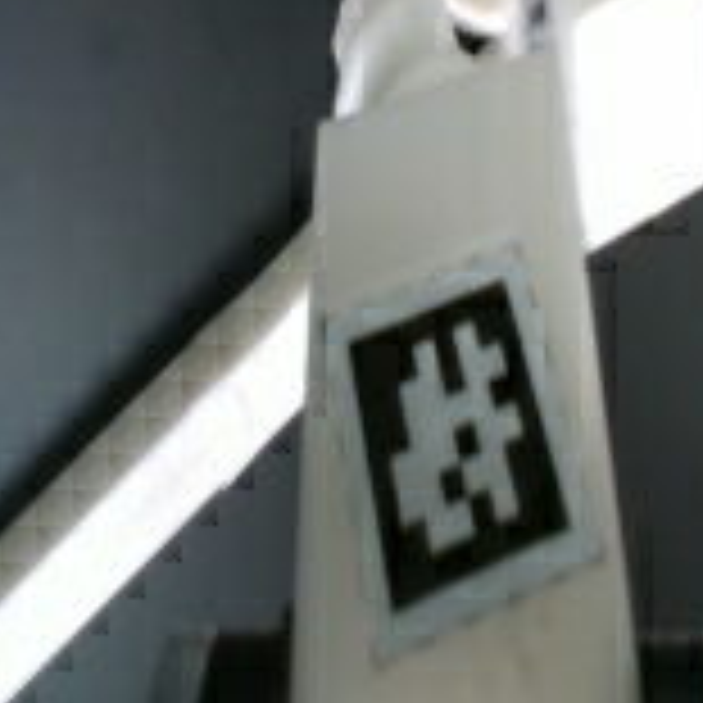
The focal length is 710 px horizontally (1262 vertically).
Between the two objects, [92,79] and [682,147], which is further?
[92,79]

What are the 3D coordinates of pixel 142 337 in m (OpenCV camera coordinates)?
(-0.077, -0.003, 0.272)

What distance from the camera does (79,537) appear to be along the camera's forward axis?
26.1cm

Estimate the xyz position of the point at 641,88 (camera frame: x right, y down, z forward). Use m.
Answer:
(0.072, -0.037, 0.172)

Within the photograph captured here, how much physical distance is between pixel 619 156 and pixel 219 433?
0.143 metres

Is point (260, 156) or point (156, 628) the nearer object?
point (260, 156)

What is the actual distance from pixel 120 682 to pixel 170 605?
0.097ft

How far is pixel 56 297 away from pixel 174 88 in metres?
0.061

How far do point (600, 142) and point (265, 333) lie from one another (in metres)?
0.121

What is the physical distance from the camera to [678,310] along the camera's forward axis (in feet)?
0.998

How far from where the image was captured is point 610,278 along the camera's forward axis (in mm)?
295

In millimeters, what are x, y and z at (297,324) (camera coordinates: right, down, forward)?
(-19, -5, 248)

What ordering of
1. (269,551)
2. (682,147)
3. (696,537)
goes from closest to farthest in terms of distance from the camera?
(682,147)
(269,551)
(696,537)

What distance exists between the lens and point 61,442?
27.9cm

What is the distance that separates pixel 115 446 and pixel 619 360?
0.206 meters

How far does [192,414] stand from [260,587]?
0.251 feet

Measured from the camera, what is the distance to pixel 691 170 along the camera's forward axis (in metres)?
0.183

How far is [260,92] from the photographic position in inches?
9.98

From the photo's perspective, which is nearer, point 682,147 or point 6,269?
point 682,147

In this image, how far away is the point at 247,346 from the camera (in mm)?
251

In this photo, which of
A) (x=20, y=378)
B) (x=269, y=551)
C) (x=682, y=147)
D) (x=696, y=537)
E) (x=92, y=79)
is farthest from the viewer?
(x=696, y=537)

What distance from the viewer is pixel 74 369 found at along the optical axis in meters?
0.272

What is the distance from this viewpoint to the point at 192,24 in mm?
244
